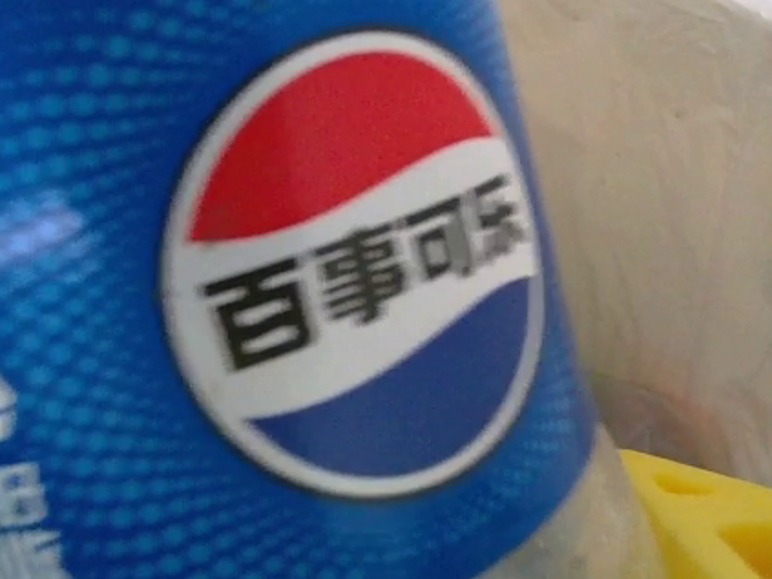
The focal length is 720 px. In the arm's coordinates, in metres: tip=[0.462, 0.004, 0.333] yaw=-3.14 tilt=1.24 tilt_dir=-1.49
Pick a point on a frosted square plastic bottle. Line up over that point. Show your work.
Frosted square plastic bottle: at (139, 92)
Going straight down, the gripper lands at: (349, 484)
Offset right in the picture: about 0.000 m
Offset up in the picture: about 0.000 m
Picture right, in the arm's axes = (cos(yaw), sin(yaw)) = (cos(-3.14), sin(-3.14)) = (-1.000, -0.002)
Picture up, in the arm's axes = (-sin(yaw), cos(yaw)) = (0.002, -1.000)
Move = offset right * picture right + offset up * picture up = 0.000 * (-1.000, -0.002) + 0.000 * (0.002, -1.000) = (0.000, 0.000) m
Target = tip + move = (0.462, 0.004) + (0.000, 0.000) = (0.462, 0.004) m
Distance to move = sqrt(0.000^2 + 0.000^2) = 0.000 m
Lined up already (within 0.02 m)? 0.000 < 0.02, so yes
